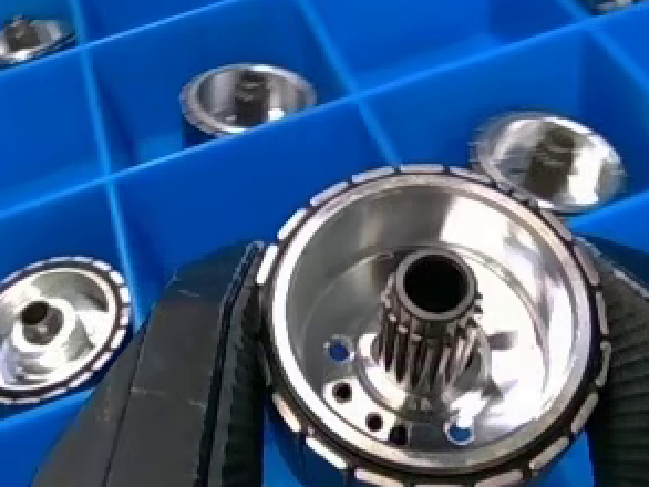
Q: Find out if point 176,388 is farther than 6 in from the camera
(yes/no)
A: No.
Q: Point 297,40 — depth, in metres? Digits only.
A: 0.213
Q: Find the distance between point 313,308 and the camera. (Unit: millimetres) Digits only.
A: 92
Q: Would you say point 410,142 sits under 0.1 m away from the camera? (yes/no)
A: No.
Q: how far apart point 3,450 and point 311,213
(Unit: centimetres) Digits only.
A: 8.0
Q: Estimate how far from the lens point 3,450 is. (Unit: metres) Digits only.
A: 0.142
